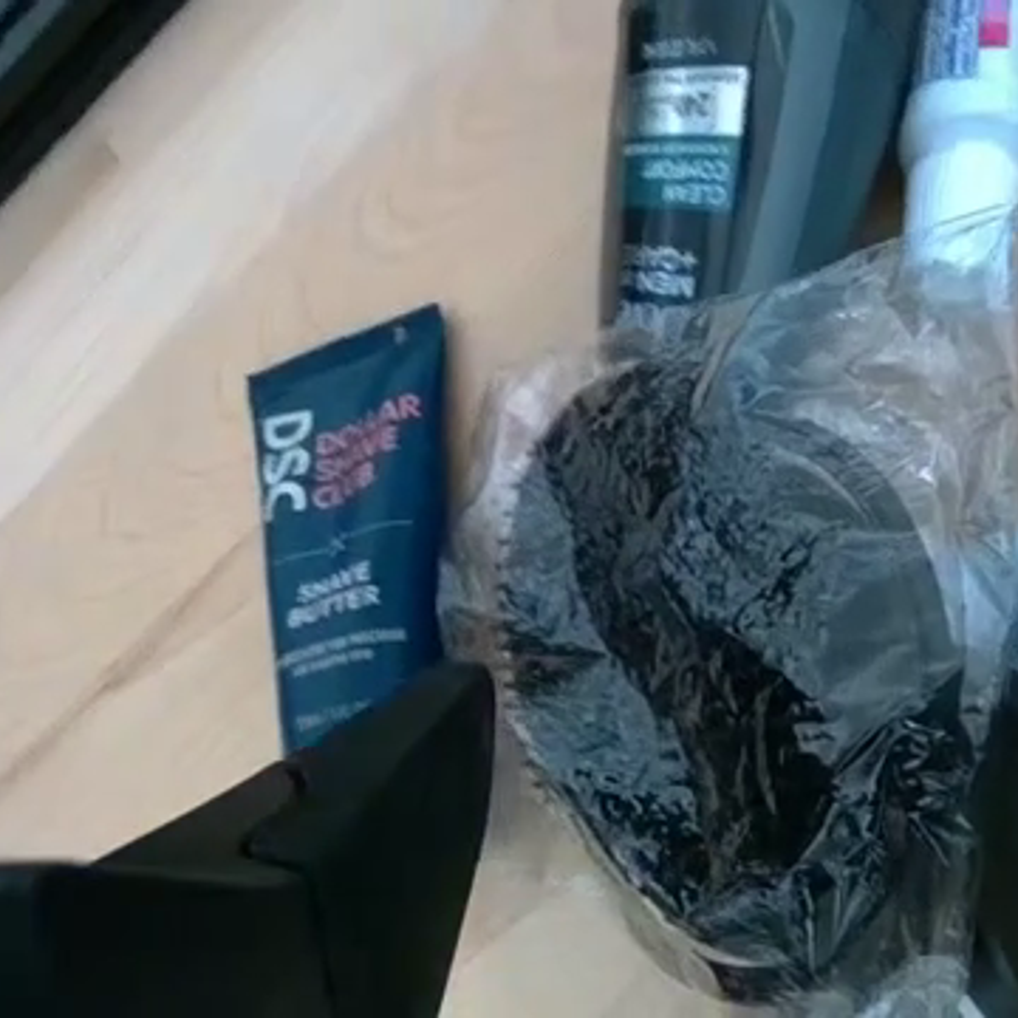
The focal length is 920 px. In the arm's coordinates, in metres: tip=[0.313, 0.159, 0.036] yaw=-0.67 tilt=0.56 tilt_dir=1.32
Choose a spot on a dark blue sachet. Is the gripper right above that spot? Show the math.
Dark blue sachet: at (349, 524)
Going straight down, the gripper lands at: (708, 678)
Offset right in the picture ≈ -0.068 m
Offset up in the picture ≈ 0.026 m
Picture right, in the arm's axes = (cos(yaw), sin(yaw)) = (cos(-0.67), sin(-0.67)) = (0.784, -0.621)
Picture up, in the arm's axes = (-sin(yaw), cos(yaw)) = (0.621, 0.784)
Move = offset right × picture right + offset up × picture up = -0.068 × (0.784, -0.621) + 0.026 × (0.621, 0.784) = (-0.037, 0.063) m
New position = tip + move = (0.313, 0.159) + (-0.037, 0.063) = (0.276, 0.222) m
Distance to move = √((-0.037)² + 0.063²) = 0.073 m
Lined up (within 0.02 m)? 0.073 ≥ 0.02, so no
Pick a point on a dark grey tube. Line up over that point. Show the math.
Dark grey tube: at (745, 128)
Going straight down, the gripper lands at: (708, 678)
Offset right in the picture ≈ 0.005 m
Offset up in the picture ≈ 0.074 m
Picture right, in the arm's axes = (cos(yaw), sin(yaw)) = (cos(-0.67), sin(-0.67)) = (0.784, -0.621)
Picture up, in the arm's axes = (-sin(yaw), cos(yaw)) = (0.621, 0.784)
Move = offset right × picture right + offset up × picture up = 0.005 × (0.784, -0.621) + 0.074 × (0.621, 0.784) = (0.050, 0.055) m
New position = tip + move = (0.313, 0.159) + (0.050, 0.055) = (0.363, 0.214) m
Distance to move = √(0.050² + 0.055²) = 0.074 m
Lined up to begin with (within 0.02 m)? 0.074 ≥ 0.02, so no
